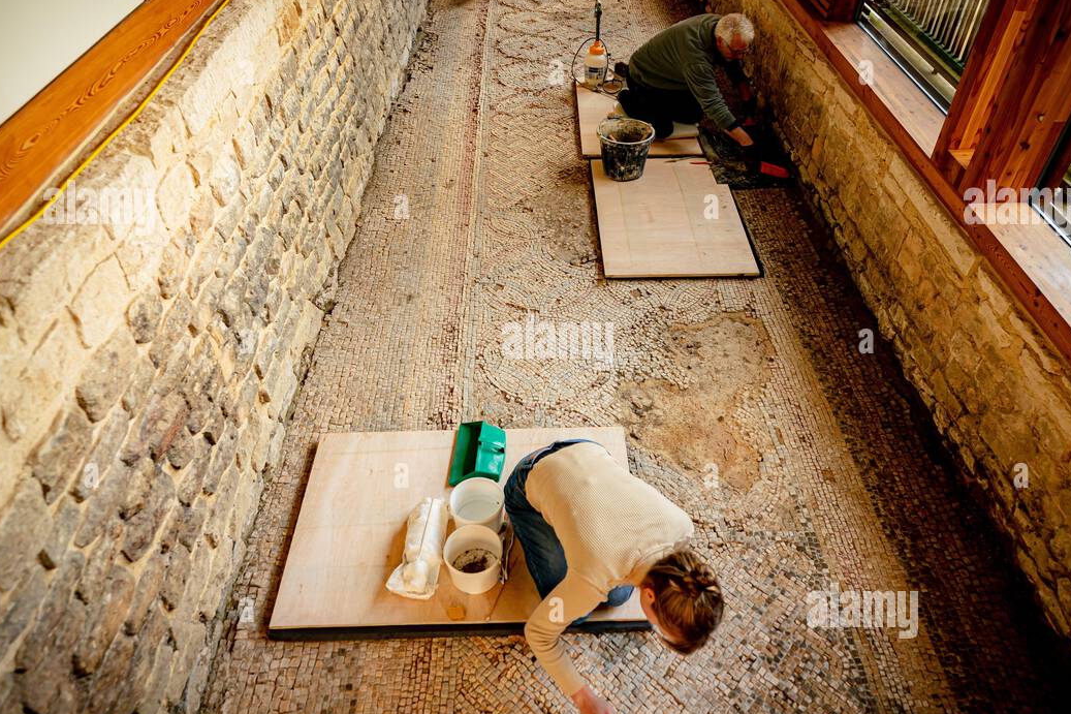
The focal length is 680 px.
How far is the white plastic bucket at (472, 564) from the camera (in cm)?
253.7
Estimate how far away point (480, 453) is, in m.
2.877
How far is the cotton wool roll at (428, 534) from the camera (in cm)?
261.5
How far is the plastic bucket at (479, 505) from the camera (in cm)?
269.1
